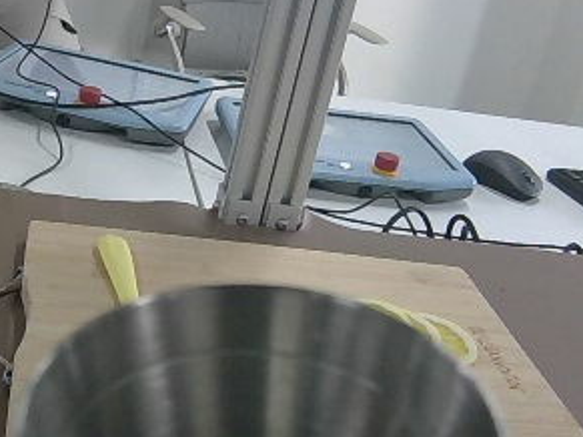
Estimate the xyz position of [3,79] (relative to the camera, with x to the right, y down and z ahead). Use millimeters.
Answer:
(-368, -178, 1153)

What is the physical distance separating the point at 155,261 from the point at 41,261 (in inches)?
3.10

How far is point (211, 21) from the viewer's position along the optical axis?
242.8 cm

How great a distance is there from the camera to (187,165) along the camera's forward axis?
3.633 feet

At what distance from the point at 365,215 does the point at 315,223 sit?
1.017 ft

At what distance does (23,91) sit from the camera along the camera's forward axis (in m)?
1.123

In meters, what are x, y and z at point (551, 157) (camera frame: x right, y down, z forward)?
(0.383, -0.093, 1.455)

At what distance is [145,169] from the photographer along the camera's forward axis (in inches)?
42.03

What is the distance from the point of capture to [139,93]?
1.203m

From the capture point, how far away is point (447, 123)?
150.2 centimetres

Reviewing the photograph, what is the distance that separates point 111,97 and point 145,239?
545 millimetres

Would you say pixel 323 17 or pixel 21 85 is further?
pixel 21 85

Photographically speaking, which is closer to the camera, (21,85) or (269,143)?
(269,143)

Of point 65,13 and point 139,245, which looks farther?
point 65,13

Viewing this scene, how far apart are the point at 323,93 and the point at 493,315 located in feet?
0.653

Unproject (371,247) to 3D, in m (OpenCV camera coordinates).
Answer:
(0.063, 0.023, 0.764)

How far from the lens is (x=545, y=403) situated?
1.949ft

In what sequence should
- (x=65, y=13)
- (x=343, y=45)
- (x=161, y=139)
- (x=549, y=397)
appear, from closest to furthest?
1. (x=549, y=397)
2. (x=343, y=45)
3. (x=161, y=139)
4. (x=65, y=13)

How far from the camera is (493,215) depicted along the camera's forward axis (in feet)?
3.873

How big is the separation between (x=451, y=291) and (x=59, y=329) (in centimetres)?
29.7

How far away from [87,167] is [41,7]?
59.6 centimetres

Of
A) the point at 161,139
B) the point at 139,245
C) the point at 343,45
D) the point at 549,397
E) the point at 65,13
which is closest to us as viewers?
the point at 549,397

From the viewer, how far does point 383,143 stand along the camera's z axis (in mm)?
1247
